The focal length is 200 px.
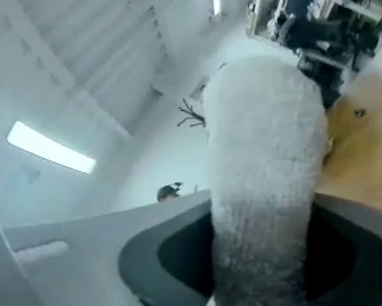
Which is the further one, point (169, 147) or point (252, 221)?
point (169, 147)

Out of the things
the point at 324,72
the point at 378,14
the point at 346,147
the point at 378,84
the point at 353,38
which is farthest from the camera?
the point at 324,72

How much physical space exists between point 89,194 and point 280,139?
11.878 feet

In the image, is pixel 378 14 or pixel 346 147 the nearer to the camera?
pixel 346 147

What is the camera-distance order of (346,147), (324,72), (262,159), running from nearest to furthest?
(262,159)
(346,147)
(324,72)

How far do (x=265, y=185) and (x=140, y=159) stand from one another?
3277 millimetres

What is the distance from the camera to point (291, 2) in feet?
7.120

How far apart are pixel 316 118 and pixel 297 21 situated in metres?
2.357

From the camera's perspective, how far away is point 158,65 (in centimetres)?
340.0

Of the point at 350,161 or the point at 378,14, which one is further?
the point at 378,14

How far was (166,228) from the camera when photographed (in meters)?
0.088

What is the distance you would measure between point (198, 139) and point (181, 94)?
2.701 feet

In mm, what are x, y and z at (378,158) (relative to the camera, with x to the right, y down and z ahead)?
(266, 29, 216)

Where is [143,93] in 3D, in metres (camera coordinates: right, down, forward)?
(-0.844, -0.982, 3.484)

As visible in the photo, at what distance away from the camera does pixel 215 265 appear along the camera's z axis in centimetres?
9.4

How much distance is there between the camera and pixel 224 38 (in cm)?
353.7

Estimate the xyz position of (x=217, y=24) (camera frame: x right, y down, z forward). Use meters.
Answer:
(0.438, -2.711, 3.697)

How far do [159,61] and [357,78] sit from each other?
3.453m

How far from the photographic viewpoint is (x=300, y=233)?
0.077 meters

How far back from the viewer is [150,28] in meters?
2.691

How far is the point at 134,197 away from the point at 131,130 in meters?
1.056

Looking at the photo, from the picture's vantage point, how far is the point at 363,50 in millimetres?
1481

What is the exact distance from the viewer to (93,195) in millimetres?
3236
